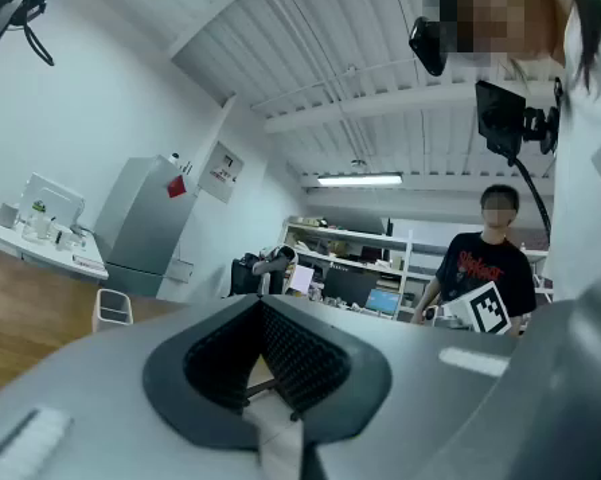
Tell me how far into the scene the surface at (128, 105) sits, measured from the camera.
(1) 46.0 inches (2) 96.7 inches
(1) 46.0 inches
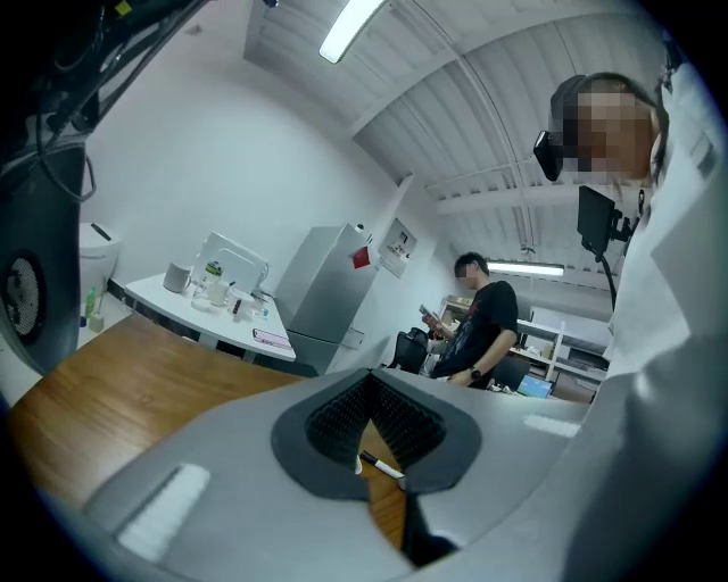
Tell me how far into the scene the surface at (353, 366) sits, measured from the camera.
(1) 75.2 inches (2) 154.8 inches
(1) 75.2 inches
